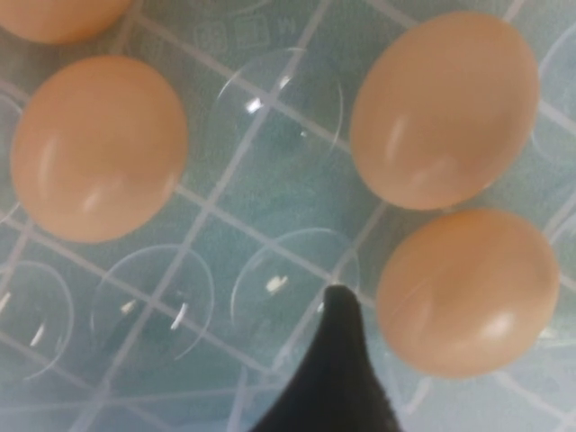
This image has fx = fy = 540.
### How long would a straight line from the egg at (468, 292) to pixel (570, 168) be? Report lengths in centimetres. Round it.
It's about 6 centimetres.

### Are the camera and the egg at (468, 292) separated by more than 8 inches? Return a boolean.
False

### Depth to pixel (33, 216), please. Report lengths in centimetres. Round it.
14 centimetres, roughly.

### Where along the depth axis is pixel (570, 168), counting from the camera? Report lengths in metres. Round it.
0.17 metres.

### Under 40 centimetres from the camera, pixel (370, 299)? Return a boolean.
True

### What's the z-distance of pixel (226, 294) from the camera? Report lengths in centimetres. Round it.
It's 18 centimetres away.

